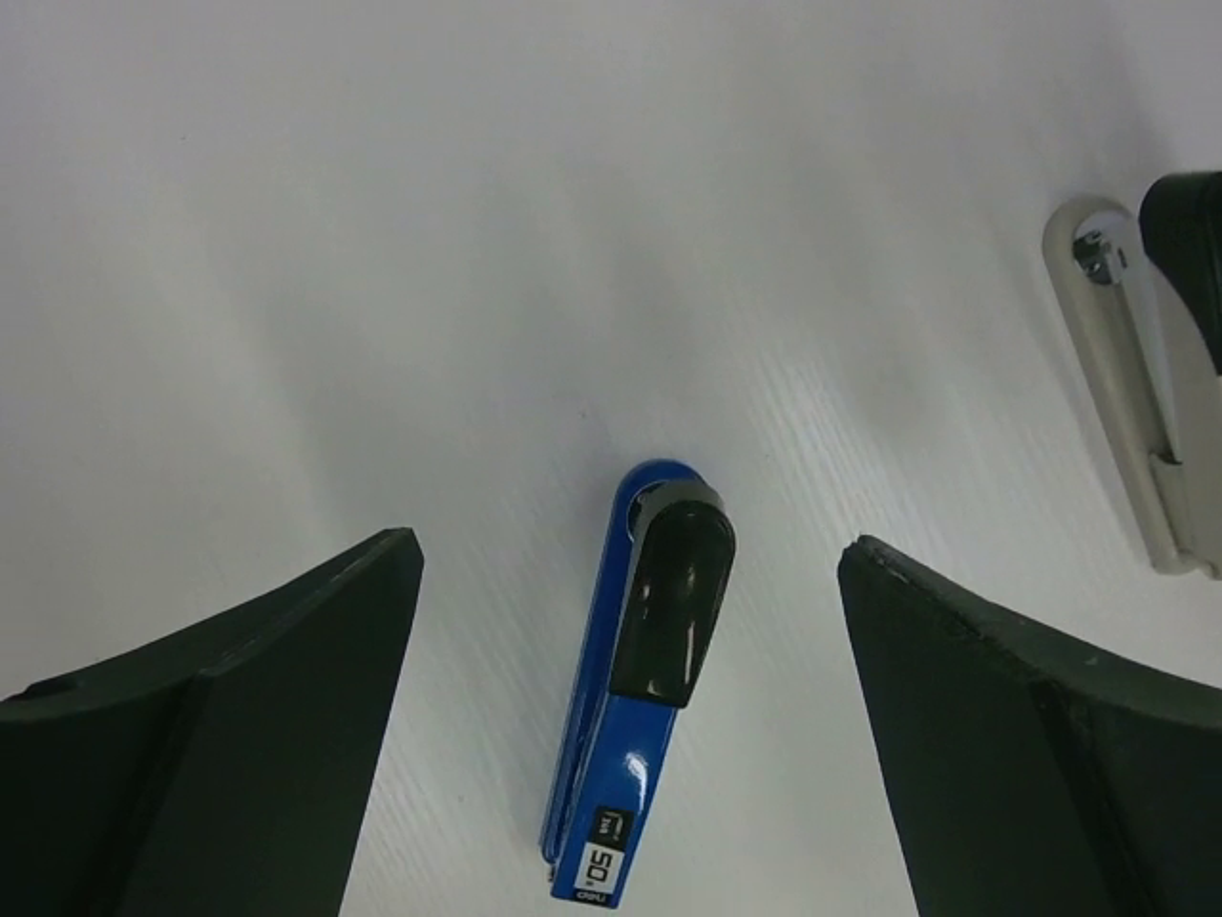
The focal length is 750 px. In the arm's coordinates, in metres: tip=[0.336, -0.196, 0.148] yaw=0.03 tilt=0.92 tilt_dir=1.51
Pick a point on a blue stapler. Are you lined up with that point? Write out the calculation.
Blue stapler: pixel (669, 553)
Where the gripper would land if lowered vertically: (590, 528)
Gap right in the image ≈ 0.020 m
Gap up in the image ≈ -0.005 m
Image right, in the arm's axes = (cos(yaw), sin(yaw)) = (cos(0.03), sin(0.03)) = (1.000, 0.030)
Image up, in the arm's axes = (-sin(yaw), cos(yaw)) = (-0.030, 1.000)
Move = gap right * image right + gap up * image up = 0.020 * (1.000, 0.030) + (-0.005) * (-0.030, 1.000) = (0.020, -0.004) m
Goal = tip + move = (0.336, -0.196) + (0.020, -0.004) = (0.356, -0.200) m
Length of the move = sqrt(0.020^2 + (-0.004)^2) = 0.02040 m
Lined up (within 0.02 m)? 0.02040 >= 0.02, so no
